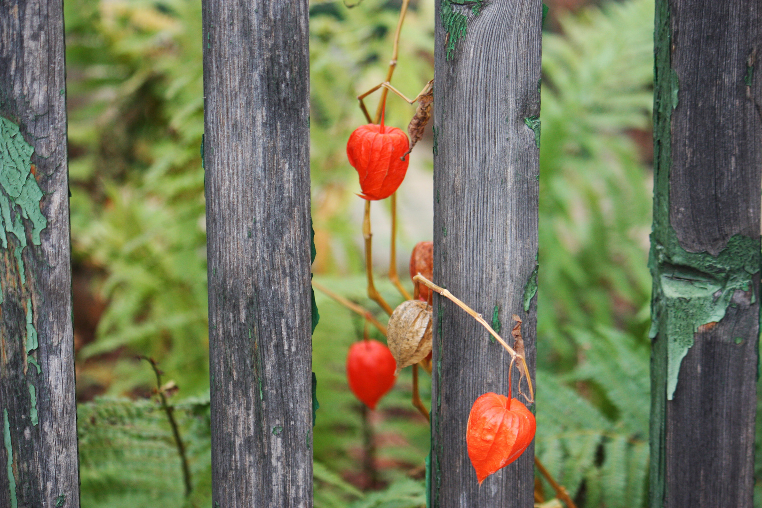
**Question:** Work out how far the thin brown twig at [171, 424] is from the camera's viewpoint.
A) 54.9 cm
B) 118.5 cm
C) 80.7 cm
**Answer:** A

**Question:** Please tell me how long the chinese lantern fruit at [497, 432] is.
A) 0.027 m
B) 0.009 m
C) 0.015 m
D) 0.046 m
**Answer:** D

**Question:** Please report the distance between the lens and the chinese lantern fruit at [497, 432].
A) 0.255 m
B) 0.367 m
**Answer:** B

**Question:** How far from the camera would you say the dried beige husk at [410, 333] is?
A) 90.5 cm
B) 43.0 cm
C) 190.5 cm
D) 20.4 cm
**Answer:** B

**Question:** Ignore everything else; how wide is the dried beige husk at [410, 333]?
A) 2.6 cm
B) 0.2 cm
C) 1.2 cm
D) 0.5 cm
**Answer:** A

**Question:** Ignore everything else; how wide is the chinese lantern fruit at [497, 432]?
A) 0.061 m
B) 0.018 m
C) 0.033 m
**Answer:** C

